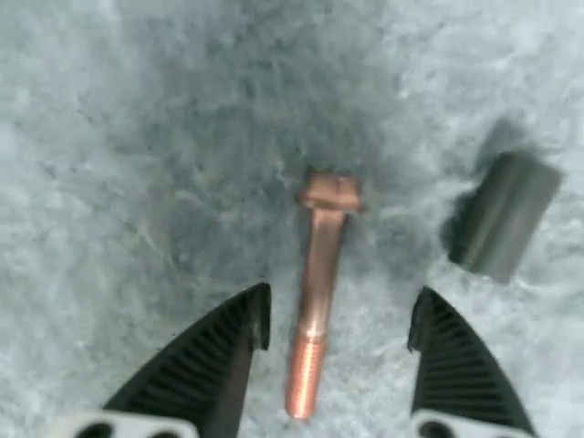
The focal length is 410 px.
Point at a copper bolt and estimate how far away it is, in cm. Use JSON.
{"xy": [331, 195], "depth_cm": 11.4}
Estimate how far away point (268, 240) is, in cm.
12.8
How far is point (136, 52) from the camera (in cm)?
12.3
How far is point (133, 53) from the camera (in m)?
0.123
